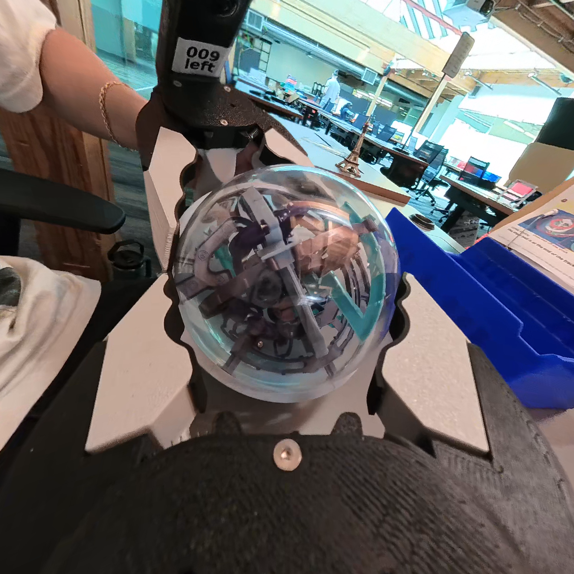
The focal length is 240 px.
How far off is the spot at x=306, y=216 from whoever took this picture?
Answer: ~12.5 centimeters
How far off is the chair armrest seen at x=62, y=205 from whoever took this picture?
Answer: ~34.0 centimeters
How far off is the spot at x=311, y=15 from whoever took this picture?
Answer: ~478.4 centimeters
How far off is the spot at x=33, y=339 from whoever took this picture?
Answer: ~21.9 centimeters
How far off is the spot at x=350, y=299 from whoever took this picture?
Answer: ~12.7 centimeters
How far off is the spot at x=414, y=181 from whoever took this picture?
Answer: ~359.5 centimeters
